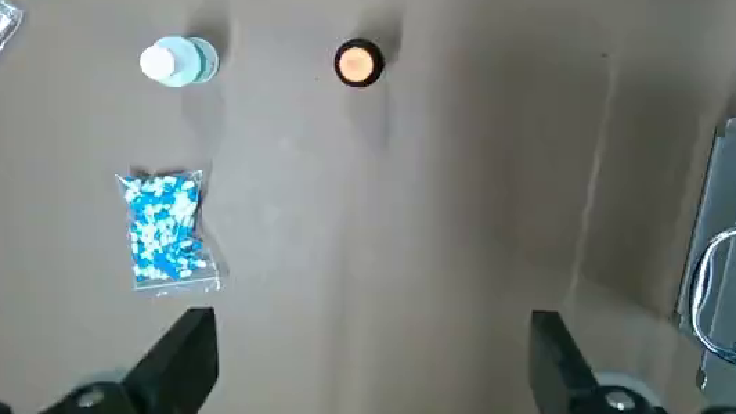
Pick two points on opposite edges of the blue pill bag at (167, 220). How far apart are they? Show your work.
Physical size ≈ 12.9 cm
Edge pixels: (160, 175), (178, 289)
Apparent size = √((178 − 160)² + (289 − 175)²) = 115 px
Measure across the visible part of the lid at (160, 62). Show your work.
Physical size ≈ 2.8 cm
Edge pixels: (140, 62), (175, 62)
Apparent size = 175 − 140 = 35 px
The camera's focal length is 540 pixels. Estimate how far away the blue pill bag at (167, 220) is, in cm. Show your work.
Distance from the camera = focal length × physical size / apparent size = 540 × 12.9 / 115 = 60.6 cm
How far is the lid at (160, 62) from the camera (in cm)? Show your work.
Distance from the camera = focal length × physical size / apparent size = 540 × 2.8 / 35 = 43.2 cm
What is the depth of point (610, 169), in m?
0.58
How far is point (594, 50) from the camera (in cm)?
55.9
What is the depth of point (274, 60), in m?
0.55
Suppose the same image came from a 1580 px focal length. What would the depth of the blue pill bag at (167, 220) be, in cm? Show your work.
Distance from the camera = focal length × physical size / apparent size = 1580 × 12.9 / 115 = 177.2 cm
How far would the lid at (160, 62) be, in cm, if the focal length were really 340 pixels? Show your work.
Distance from the camera = focal length × physical size / apparent size = 340 × 2.8 / 35 = 27.2 cm
